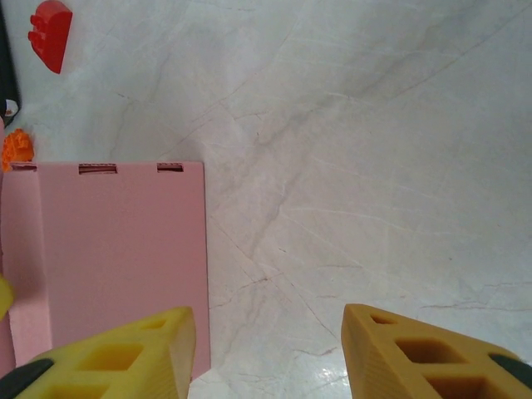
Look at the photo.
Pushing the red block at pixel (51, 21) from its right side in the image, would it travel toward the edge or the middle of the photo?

the edge

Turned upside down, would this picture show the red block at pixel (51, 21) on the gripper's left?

no

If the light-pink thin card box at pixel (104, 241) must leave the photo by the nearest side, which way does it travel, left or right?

left

